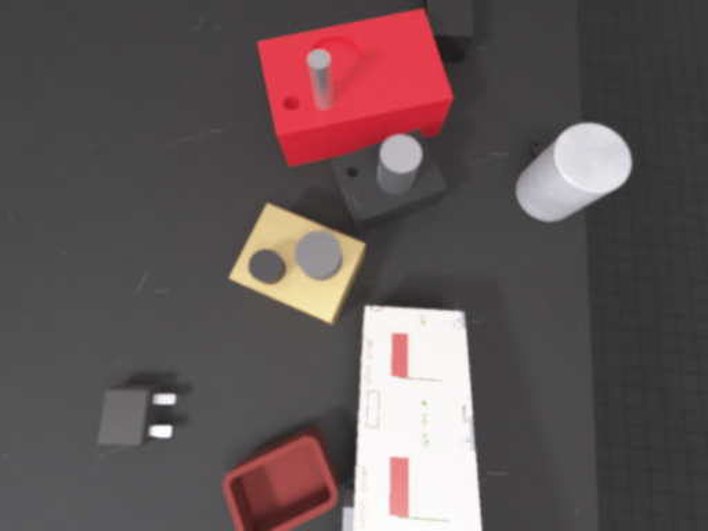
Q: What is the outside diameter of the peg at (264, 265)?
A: 23 mm.
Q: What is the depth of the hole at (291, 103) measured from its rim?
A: 12 mm.
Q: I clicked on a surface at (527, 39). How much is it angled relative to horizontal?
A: 0°.
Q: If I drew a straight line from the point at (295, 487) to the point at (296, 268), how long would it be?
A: 158 mm.
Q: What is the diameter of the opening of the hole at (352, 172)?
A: 9 mm.
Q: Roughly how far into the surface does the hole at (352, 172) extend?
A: 10 mm.
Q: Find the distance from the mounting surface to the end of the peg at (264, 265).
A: 16 mm.
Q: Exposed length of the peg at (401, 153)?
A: 35 mm.
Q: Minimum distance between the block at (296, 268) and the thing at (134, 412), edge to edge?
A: 95 mm.
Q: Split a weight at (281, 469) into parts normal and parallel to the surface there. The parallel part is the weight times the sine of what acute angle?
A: 0°.
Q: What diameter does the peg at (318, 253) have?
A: 31 mm.
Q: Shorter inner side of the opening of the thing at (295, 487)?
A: 39 mm.
